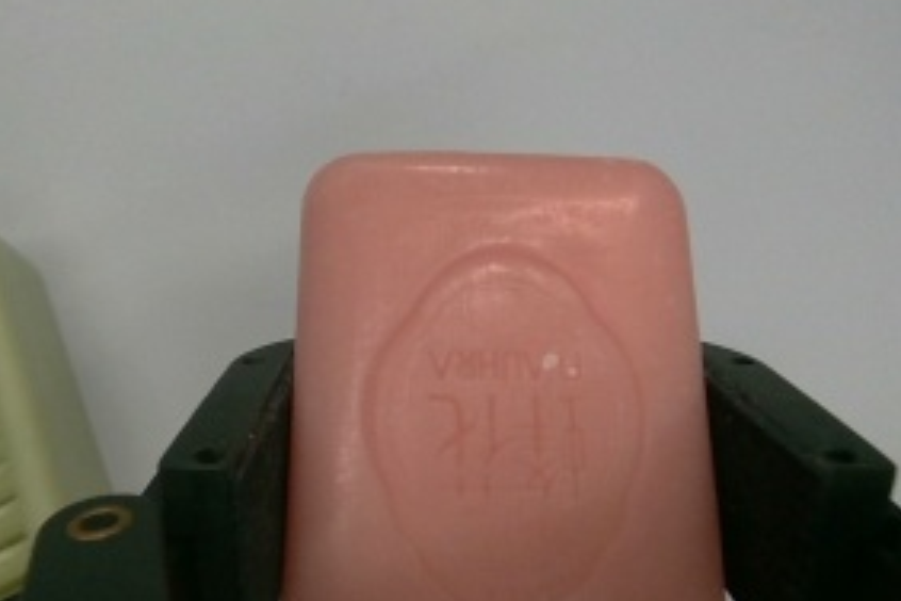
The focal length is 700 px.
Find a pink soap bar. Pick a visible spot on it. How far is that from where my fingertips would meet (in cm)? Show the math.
Where the fingertips would meet: at (474, 398), depth ≈ 11.4 cm
Pink soap bar: at (506, 599), depth ≈ 7.6 cm
Forward = object depth − fingertip depth = 7.6 − 11.4 = -3.8 cm
Right of the fingertips ≈ 0.0 cm
Down from the fingertips ≈ 1.9 cm
Distance = √(forward² + right² + down²) = √((-3.8)² + 0.0² + 1.9²) = 4.2 cm
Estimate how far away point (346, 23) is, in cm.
23.6
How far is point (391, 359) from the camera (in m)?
0.081
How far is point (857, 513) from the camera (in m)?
0.068
